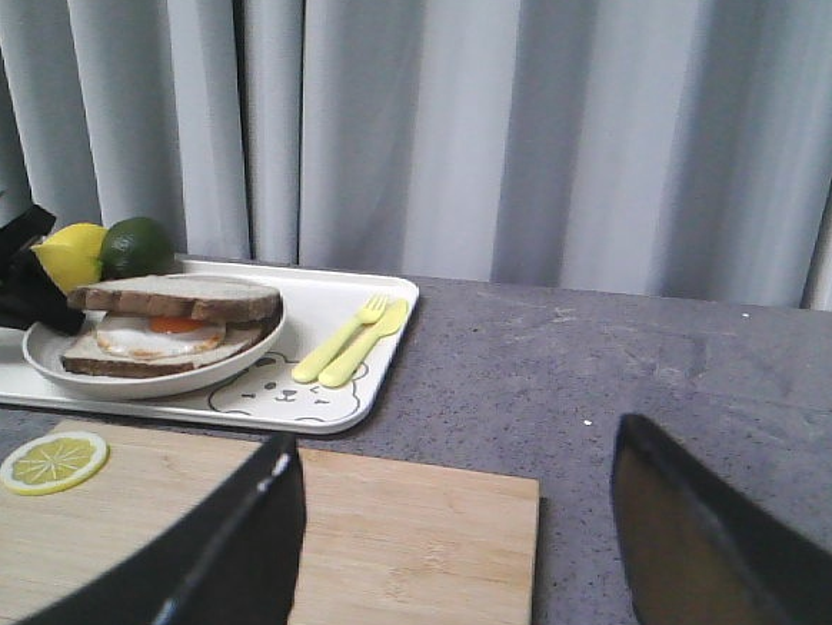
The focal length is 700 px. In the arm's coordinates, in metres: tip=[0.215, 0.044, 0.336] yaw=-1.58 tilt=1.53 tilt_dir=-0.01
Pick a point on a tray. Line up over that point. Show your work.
Tray: pixel (259, 399)
Spot straight below the gripper: below the image
Offset right in the image: about -0.152 m
Offset up in the image: about 0.364 m
Image right, in the arm's axes = (cos(yaw), sin(yaw)) = (cos(-1.58), sin(-1.58)) = (-0.009, -1.000)
Image up, in the arm's axes = (-sin(yaw), cos(yaw)) = (1.000, -0.009)
Move = offset right * image right + offset up * image up = -0.152 * (-0.009, -1.000) + 0.364 * (1.000, -0.009) = (0.365, 0.149) m
Target = tip + move = (0.215, 0.044) + (0.365, 0.149) = (0.580, 0.193) m
Length of the move = sqrt(0.365^2 + 0.149^2) = 0.394 m
Lined up before the move (within 0.02 m)? 0.394 >= 0.02, so no
